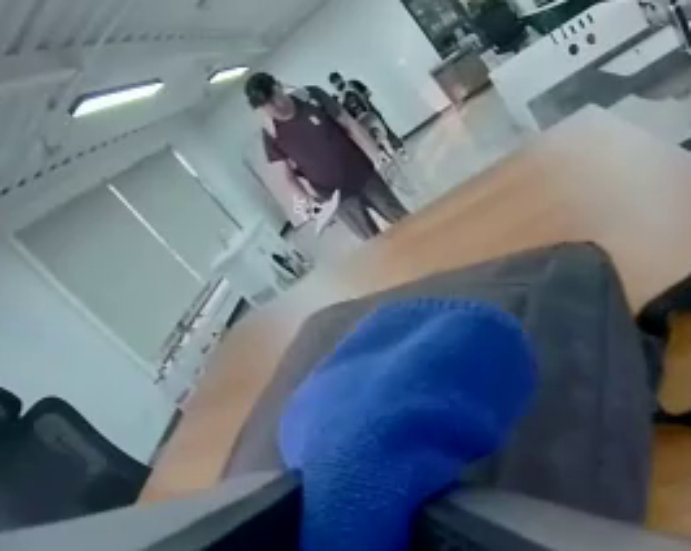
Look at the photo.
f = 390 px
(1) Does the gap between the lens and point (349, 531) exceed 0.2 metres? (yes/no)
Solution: No
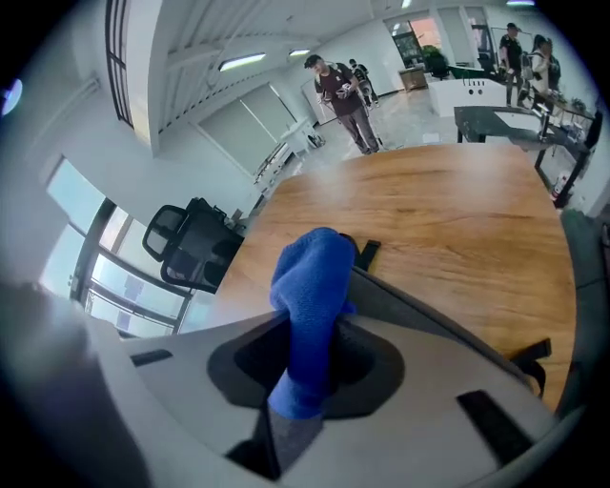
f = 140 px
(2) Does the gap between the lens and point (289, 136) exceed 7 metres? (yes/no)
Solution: No
